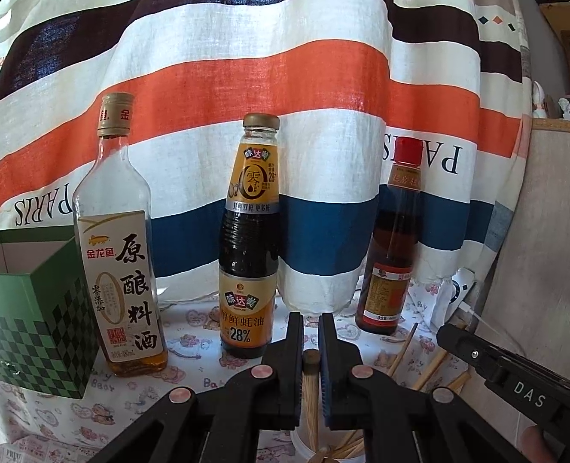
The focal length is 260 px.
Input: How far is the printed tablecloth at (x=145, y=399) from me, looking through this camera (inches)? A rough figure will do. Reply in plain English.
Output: Roughly 8 inches from the viewpoint.
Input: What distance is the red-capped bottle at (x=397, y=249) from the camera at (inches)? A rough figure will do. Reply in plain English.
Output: 12 inches or so.
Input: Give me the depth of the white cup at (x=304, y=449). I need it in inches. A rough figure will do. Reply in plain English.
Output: It's about 8 inches away.
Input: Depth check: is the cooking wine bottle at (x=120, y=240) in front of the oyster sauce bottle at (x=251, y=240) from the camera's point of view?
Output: yep
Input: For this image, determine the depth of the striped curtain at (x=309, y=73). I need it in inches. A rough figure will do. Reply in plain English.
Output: It's roughly 8 inches from the lens.
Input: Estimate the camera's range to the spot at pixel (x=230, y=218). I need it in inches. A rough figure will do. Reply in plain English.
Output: Approximately 9 inches.
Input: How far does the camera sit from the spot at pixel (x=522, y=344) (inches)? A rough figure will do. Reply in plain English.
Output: 9 inches.
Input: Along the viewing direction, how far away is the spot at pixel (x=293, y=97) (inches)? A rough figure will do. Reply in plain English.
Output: I'd say 8 inches.
